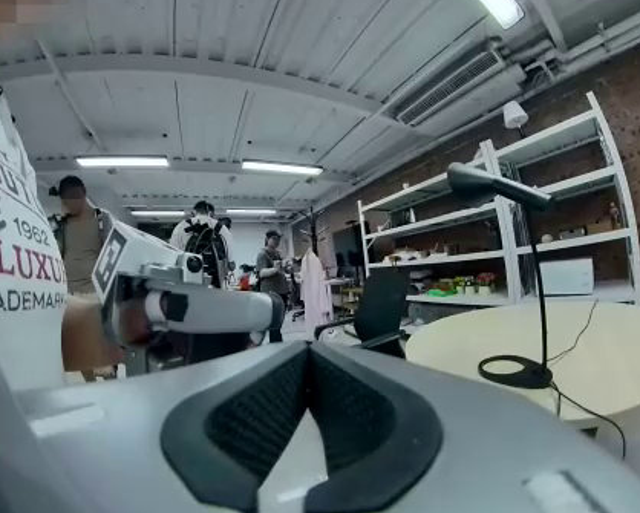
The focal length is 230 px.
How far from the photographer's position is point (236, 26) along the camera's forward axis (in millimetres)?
1170

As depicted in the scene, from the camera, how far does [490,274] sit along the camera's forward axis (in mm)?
2093

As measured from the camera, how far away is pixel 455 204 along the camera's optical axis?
8.545 ft

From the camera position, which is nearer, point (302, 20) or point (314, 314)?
point (302, 20)

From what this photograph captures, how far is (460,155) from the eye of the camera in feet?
8.100

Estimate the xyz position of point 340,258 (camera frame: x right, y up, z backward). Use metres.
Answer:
(0.414, -0.033, -4.593)

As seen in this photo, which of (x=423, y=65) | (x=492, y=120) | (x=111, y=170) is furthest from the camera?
(x=111, y=170)

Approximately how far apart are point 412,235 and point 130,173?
4.800m

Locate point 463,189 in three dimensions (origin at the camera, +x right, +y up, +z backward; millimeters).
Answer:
(377, 169, -536)

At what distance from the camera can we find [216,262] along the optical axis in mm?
1462

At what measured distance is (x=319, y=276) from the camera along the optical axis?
2377mm

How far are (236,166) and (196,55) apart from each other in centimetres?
216.8

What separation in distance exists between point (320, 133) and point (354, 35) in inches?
61.30

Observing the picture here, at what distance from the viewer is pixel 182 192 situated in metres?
4.343

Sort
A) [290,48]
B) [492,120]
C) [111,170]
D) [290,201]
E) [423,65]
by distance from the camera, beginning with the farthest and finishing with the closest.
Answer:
[290,201], [111,170], [492,120], [423,65], [290,48]

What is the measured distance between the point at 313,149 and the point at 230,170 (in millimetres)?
1408

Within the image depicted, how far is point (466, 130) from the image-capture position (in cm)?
231.0

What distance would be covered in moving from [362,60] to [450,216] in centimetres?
170.9

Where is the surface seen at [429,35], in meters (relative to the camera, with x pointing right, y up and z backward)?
(0.954, 1.818, -1.334)

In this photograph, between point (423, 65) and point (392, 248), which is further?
point (392, 248)

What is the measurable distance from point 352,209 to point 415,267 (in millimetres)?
1814

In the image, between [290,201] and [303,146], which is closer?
[303,146]

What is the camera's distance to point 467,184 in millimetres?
521
